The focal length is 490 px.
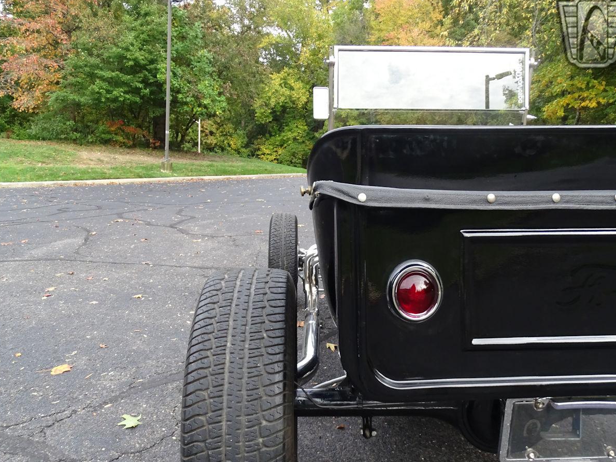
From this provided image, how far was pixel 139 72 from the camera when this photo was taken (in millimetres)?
22185

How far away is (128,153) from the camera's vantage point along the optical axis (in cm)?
2225

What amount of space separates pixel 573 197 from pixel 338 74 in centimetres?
213

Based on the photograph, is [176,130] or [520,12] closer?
[520,12]

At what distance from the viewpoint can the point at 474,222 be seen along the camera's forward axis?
1.18 meters

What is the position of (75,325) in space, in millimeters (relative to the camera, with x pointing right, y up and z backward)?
(-1698, -686, -3612)

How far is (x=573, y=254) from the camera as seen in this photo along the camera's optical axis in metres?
1.18

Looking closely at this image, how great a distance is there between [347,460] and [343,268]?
1.26 metres

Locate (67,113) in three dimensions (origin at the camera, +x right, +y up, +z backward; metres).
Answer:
(-11.82, 5.78, -24.26)

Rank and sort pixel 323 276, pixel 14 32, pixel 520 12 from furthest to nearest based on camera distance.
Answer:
pixel 14 32 > pixel 520 12 > pixel 323 276

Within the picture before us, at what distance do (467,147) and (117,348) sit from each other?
2.77 meters

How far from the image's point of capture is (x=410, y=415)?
1546mm

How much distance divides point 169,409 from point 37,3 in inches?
993

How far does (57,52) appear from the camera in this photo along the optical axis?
22.8 m

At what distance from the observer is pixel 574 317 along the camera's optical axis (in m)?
1.20

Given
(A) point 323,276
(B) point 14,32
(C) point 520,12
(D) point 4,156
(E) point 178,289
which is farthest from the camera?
(B) point 14,32

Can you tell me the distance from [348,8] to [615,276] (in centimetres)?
4146

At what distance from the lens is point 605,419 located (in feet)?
4.10

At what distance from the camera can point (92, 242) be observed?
21.0ft

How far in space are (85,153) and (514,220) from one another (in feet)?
69.9

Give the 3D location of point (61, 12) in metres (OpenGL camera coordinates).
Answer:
(-11.02, 9.78, -22.13)

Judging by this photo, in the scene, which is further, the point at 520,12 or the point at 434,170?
the point at 520,12
